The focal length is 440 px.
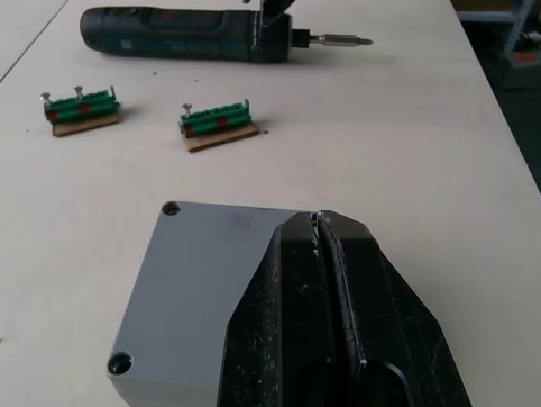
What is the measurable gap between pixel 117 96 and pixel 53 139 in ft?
0.19

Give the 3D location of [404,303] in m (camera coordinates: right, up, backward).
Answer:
(0.020, -0.015, -0.067)

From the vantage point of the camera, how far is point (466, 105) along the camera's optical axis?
320 mm

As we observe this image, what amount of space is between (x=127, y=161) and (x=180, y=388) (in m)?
0.17

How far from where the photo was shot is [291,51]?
0.34 metres

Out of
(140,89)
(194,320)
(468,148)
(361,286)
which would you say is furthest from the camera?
(140,89)

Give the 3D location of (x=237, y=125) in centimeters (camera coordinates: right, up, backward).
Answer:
(-2.2, 5.2, -29.4)

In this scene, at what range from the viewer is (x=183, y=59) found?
357 millimetres

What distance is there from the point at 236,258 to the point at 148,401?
0.06m

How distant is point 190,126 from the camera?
0.927 feet

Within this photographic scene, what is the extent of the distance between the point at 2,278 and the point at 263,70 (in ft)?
0.75

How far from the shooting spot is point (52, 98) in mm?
325

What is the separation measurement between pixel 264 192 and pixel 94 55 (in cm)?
20.8

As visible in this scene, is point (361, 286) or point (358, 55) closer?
point (361, 286)

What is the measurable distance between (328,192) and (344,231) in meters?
0.18

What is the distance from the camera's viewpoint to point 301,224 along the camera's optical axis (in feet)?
0.28

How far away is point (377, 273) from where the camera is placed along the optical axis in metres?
0.07

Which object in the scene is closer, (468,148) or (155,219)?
(155,219)

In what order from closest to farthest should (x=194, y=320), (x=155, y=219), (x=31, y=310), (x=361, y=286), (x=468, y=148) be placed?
(x=361, y=286), (x=194, y=320), (x=31, y=310), (x=155, y=219), (x=468, y=148)

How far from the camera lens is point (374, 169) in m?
0.28

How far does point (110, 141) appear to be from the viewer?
0.29 m

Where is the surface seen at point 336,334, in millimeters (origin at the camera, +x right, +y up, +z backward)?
(10, -19, -65)

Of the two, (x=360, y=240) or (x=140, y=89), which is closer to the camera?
(x=360, y=240)
